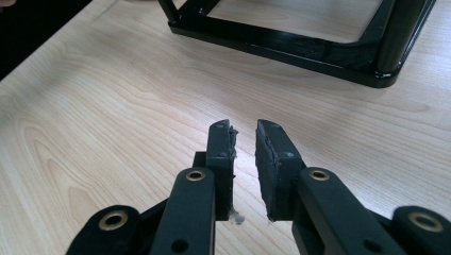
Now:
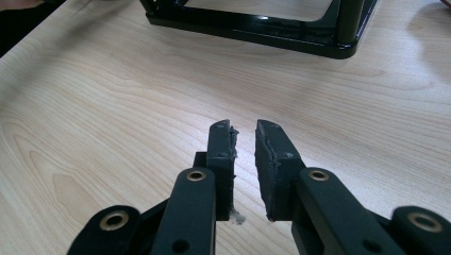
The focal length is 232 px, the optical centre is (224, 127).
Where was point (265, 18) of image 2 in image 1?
[293, 36]
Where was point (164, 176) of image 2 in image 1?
hidden
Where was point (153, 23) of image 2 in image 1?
[175, 32]
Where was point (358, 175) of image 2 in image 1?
hidden
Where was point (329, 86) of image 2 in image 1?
[363, 119]
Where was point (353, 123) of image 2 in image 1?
[390, 166]
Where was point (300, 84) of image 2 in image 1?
[330, 113]
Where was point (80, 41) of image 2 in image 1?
[101, 47]
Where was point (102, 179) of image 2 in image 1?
[116, 198]
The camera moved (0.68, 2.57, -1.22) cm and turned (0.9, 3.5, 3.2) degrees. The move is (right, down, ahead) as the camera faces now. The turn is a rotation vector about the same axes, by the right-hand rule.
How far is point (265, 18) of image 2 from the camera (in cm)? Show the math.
In image 1: (293, 36)
Lens distortion: small
Without the rotation = (293, 36) rotated by (-0.9, -3.5, -3.2) degrees = (273, 38)
Shift in y = 38 − 18 = 20 px
Pixels from centre = 38 − 127 = -89 px
Depth = (focal length × move down − pixels from centre × move ahead) ÷ shift = (232 × 2.57 − (-89) × (-1.22)) ÷ 20 = (596.24 − 108.58) ÷ 20 = 487.66 ÷ 20 = 24.4 cm
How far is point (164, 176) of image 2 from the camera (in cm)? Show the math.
In image 1: hidden, so can't triangulate
Depth ≈ 19.9 cm
